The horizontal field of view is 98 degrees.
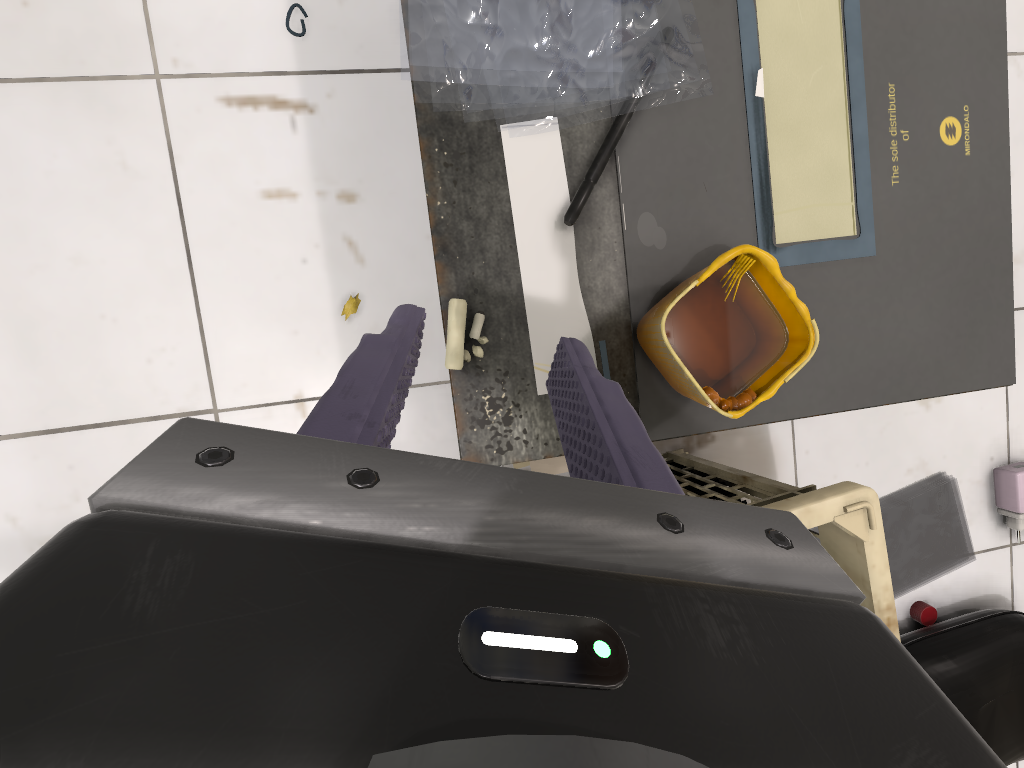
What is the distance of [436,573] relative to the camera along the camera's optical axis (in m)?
0.054

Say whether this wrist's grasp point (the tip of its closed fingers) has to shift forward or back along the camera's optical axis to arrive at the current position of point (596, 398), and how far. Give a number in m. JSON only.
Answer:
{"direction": "back", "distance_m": 0.047}

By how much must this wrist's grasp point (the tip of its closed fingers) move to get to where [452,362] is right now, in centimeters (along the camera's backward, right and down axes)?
(-11.0, -3.0, 0.0)

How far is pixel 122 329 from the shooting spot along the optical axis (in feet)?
1.311

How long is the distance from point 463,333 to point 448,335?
0.033 ft

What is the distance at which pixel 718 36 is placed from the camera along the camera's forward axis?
0.319 m

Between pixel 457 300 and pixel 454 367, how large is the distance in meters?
0.044

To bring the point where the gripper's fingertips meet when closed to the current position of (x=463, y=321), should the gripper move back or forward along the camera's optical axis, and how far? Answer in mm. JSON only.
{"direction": "forward", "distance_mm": 112}

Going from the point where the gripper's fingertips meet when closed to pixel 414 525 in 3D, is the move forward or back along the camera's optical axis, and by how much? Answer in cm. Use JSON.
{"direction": "back", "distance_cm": 12.4}

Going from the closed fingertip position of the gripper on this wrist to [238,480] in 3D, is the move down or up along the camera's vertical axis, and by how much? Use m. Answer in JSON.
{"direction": "down", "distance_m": 0.028}

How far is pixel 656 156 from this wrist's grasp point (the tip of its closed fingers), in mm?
229

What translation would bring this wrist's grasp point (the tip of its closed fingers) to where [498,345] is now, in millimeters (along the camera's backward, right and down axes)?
(-127, 0, -12)

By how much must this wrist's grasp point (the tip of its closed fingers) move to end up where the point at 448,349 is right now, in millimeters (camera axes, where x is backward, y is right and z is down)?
(-112, -33, -8)

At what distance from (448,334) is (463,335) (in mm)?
10

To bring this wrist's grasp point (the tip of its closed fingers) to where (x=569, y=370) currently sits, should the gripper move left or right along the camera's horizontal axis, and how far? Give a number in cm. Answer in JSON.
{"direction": "right", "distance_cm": 3.1}

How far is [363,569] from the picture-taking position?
5.2 cm

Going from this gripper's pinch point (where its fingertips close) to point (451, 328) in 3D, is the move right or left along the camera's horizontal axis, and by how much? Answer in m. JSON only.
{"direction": "left", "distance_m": 0.031}

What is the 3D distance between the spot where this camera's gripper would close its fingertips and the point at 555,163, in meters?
0.191

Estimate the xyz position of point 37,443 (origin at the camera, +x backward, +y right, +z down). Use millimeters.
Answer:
(-395, -423, 53)

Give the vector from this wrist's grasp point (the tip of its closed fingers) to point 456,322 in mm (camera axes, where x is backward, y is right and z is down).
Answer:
(-109, -27, -26)
